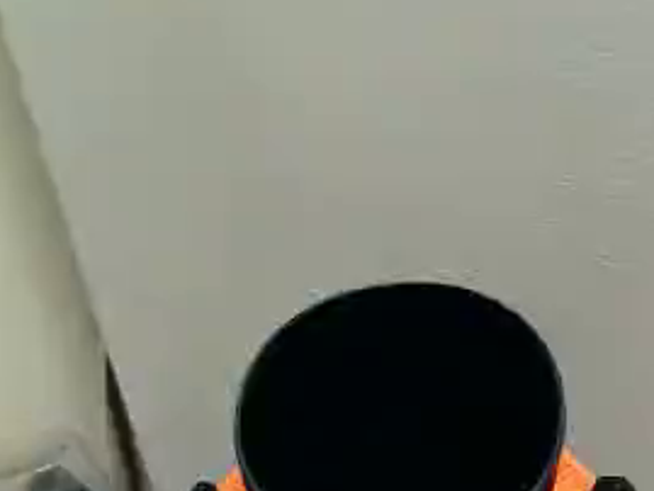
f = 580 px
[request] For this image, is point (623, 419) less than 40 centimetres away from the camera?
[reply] Yes
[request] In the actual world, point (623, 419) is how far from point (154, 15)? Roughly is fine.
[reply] 28 centimetres
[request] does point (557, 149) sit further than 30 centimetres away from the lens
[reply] No
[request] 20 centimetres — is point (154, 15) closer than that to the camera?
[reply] No
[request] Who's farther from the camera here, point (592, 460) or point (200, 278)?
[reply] Point (200, 278)
